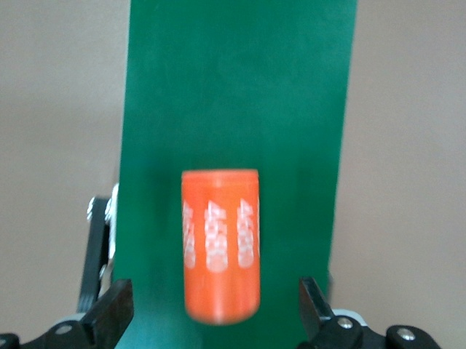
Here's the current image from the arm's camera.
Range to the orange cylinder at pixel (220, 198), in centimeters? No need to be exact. Maybe 15 centimeters.
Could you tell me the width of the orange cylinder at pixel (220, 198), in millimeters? Best guess: 43 millimeters.
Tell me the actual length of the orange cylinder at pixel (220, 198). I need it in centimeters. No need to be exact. close to 8 centimeters
